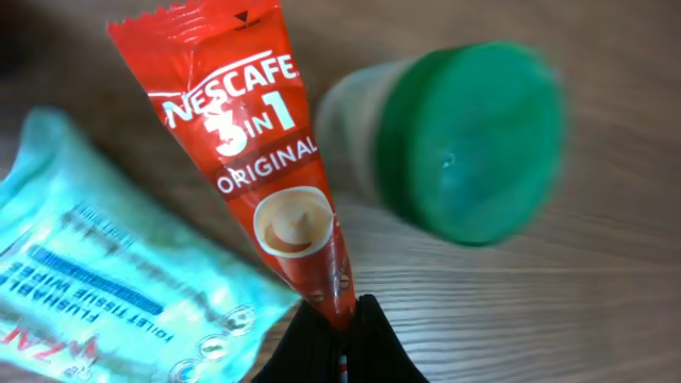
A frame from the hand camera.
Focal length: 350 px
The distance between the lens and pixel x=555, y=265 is 28.4 centimetres.
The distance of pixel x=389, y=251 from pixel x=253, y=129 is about 15.0 centimetres.
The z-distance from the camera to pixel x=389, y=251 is 20.8 centimetres.
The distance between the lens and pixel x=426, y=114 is 9.9 centimetres.
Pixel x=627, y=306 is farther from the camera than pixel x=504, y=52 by 24.5 centimetres.
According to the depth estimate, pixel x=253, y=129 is 7.5 centimetres from the camera.
